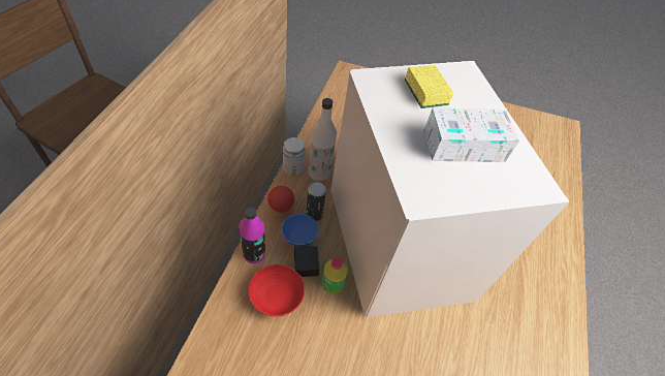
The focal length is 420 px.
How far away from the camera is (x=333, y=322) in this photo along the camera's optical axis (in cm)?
109.4

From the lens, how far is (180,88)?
111.8 centimetres

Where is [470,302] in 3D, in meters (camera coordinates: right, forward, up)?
(0.377, 1.176, -0.316)

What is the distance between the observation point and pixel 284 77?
198.3cm

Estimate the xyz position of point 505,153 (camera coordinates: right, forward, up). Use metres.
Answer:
(0.336, 0.860, 0.066)

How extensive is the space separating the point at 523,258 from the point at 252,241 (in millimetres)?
805

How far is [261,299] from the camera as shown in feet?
3.63

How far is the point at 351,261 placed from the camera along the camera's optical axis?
119.8 cm

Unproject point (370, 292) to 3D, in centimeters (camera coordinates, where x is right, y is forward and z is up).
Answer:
(9.2, 104.2, -26.2)

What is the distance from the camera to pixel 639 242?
7.157ft

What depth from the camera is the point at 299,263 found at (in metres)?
1.15

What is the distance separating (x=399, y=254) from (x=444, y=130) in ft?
0.85

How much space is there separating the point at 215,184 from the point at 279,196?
16.08 inches

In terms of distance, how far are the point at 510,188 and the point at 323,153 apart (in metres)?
0.60

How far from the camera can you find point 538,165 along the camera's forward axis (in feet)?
2.90

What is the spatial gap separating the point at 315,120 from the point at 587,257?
148.8 centimetres

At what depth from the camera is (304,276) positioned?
116.7 centimetres
